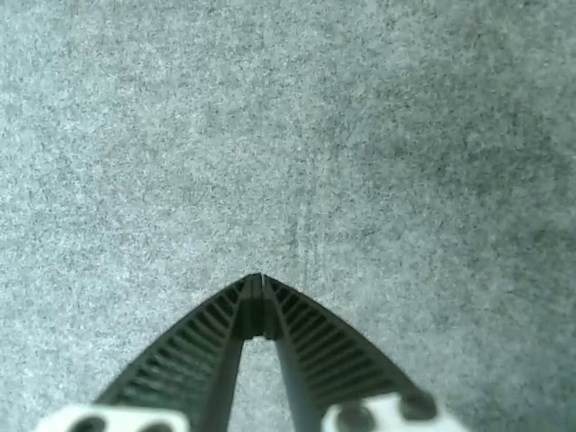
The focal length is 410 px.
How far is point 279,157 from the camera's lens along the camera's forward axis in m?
0.234

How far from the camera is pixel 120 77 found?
0.798ft

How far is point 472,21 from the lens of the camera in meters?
0.215

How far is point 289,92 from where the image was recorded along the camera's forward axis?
230 millimetres

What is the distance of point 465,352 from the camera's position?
228 mm

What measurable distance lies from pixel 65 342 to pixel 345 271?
18.5 centimetres

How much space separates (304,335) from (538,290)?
0.590ft

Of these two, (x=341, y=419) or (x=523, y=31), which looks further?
(x=523, y=31)

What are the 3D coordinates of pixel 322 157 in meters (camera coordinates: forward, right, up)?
(0.230, 0.020, 0.034)

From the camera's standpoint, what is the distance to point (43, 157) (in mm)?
255

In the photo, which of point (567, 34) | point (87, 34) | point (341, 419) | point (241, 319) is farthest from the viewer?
point (87, 34)

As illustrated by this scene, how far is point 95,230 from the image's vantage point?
254 mm

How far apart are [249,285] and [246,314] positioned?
11 mm

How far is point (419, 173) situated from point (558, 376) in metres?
0.135

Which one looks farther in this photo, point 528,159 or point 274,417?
point 274,417

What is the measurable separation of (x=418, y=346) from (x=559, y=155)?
0.127 metres

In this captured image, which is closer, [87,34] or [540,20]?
[540,20]

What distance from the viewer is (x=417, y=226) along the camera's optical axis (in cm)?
22.6

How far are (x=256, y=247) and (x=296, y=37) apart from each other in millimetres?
121

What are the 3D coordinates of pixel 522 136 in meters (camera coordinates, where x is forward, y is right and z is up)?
(0.216, 0.125, 0.043)

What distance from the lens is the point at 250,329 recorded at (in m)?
0.119

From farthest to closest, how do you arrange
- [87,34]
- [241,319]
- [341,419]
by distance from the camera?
[87,34], [241,319], [341,419]

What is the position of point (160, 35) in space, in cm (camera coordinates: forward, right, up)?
(23.8, -7.3, 10.6)
